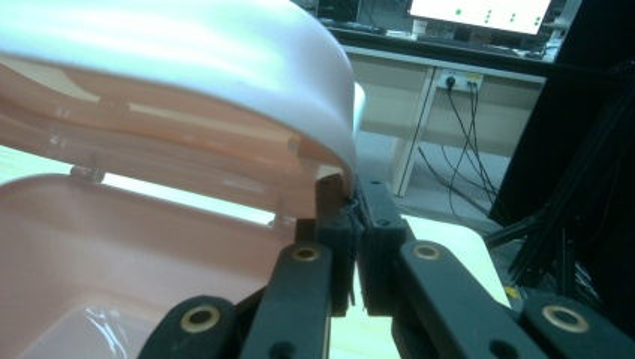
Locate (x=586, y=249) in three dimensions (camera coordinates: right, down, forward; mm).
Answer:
(955, 242, 1139)

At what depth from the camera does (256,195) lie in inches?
7.23

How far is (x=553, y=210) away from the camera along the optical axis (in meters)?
1.067

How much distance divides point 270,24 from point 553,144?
4.168 ft

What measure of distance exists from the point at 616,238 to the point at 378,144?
138.6cm

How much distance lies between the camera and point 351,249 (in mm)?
81

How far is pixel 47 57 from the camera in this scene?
64 mm

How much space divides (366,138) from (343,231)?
2304 mm

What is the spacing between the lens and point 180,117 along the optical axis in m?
0.176

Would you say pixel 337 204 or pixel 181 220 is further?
pixel 181 220

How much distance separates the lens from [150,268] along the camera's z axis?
248mm

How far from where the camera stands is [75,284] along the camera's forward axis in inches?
10.14

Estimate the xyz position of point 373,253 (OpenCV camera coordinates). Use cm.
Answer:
(1.4, 1.8, 7.8)

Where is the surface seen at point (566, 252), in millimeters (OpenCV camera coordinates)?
(823, 235, 1057)

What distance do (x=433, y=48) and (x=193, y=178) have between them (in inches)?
35.05

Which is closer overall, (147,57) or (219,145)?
(147,57)

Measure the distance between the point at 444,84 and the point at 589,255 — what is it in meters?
0.836

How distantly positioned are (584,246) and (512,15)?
0.976m

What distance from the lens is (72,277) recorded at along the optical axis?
253mm

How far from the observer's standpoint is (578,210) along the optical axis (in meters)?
1.030

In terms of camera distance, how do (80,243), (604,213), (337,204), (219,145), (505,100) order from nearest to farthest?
(337,204), (219,145), (80,243), (604,213), (505,100)

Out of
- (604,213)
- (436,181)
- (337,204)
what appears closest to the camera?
(337,204)

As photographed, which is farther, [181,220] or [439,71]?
[439,71]
